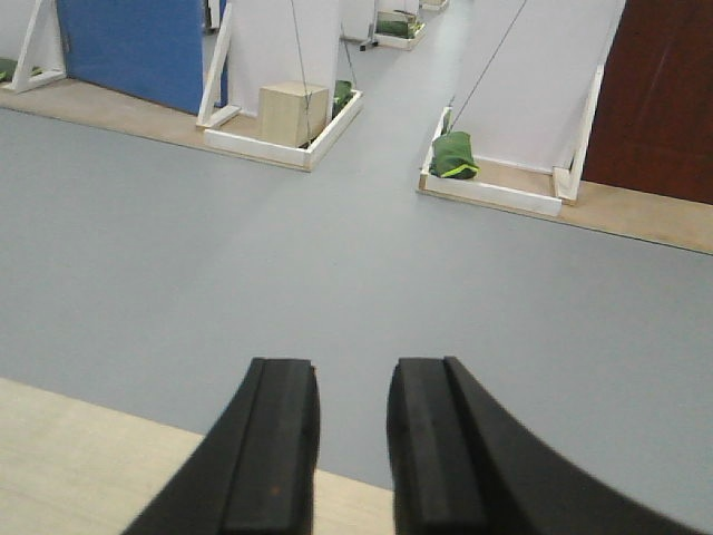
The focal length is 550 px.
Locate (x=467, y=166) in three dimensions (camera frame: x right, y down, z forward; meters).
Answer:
(0.532, -0.369, 2.502)

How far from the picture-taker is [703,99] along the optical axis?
8.611 feet

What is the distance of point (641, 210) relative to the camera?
267.9cm

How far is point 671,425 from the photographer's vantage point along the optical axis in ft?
4.895

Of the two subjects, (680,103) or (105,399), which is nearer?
(105,399)

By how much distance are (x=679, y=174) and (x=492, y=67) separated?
1.102m

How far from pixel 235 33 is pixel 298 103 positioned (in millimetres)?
702

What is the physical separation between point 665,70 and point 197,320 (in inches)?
94.75

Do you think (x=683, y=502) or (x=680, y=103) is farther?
(x=680, y=103)

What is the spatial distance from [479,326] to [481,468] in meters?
1.722

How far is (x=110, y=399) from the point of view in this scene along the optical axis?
4.347 feet

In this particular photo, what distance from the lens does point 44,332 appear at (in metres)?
1.498

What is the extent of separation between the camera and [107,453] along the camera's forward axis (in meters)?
1.182

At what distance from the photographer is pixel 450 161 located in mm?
2512

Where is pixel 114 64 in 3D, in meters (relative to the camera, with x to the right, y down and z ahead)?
(-1.343, -1.045, 3.164)

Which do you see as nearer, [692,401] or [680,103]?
[692,401]

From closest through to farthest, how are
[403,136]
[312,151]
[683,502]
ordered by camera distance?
1. [683,502]
2. [312,151]
3. [403,136]

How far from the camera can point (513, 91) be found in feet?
9.156

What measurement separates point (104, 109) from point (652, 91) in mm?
2795

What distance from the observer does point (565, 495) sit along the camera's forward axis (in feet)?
0.237

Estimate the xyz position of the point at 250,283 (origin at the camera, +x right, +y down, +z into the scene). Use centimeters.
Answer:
(-32.6, 11.7, 178.3)

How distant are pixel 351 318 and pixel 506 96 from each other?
169.2 cm

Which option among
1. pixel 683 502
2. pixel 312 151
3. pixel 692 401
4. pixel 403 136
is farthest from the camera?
pixel 403 136
